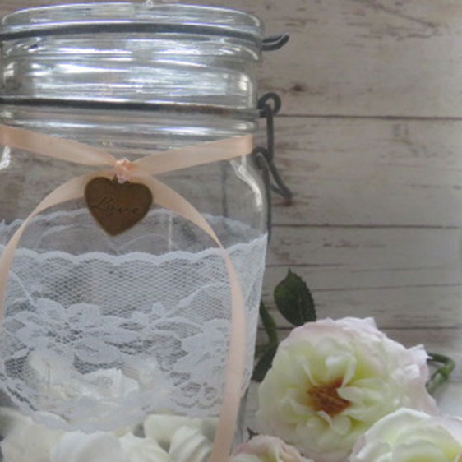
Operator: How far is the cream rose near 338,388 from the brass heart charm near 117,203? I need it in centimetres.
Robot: 10.9 centimetres.
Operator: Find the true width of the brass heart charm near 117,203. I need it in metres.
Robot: 0.023 metres.
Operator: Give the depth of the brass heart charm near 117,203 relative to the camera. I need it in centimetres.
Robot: 49.5 centimetres.
